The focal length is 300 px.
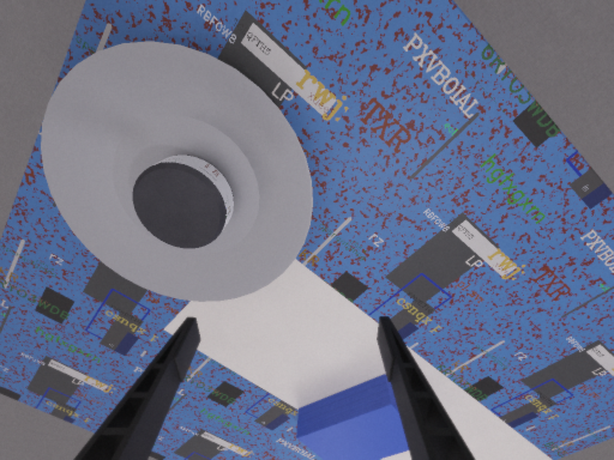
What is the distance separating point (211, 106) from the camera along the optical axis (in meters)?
0.252

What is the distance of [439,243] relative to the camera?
31.2 cm

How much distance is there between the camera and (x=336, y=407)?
16.34 inches

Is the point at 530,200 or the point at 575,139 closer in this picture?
the point at 530,200

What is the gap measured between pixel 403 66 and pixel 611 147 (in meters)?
1.436

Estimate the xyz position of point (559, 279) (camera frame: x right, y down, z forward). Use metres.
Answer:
(0.277, 0.055, 0.325)

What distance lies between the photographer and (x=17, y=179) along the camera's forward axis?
133.4cm

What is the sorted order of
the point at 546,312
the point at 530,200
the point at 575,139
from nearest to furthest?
the point at 530,200 → the point at 546,312 → the point at 575,139

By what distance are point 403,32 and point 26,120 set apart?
1.594m

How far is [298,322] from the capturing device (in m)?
0.374

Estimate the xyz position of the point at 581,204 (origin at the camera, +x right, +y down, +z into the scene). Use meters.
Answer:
(0.264, -0.025, 0.285)

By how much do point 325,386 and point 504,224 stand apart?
1.040ft

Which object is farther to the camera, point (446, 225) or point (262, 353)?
point (262, 353)

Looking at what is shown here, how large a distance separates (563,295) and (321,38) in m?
0.371

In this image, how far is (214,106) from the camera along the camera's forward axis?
0.824ft

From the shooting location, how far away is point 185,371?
0.116m

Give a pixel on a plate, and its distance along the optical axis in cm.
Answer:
(157, 121), 26.5 cm

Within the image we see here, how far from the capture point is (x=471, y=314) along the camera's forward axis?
1.162ft

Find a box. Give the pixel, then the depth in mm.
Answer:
(354, 423), 394 mm

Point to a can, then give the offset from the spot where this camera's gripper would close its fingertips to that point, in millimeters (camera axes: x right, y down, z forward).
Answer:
(184,201), offset (-100, -68, 131)
